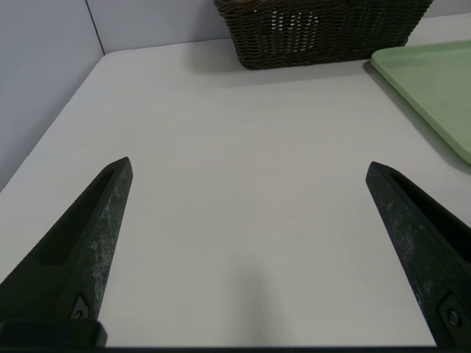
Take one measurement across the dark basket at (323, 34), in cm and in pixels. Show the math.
Physical span ≈ 24.2 cm
Opposite edges: (230, 35), (409, 35)
Apparent span = 409 − 230 = 179 px
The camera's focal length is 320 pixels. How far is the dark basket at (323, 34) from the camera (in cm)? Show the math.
Depth = focal length × physical span ÷ apparent span = 320 × 24.2 ÷ 179 = 43.3 cm
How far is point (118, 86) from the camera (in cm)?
46.7
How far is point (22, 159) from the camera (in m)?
0.363
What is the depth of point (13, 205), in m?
0.286
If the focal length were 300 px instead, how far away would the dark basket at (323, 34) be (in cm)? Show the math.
Depth = focal length × physical span ÷ apparent span = 300 × 24.2 ÷ 179 = 40.6 cm
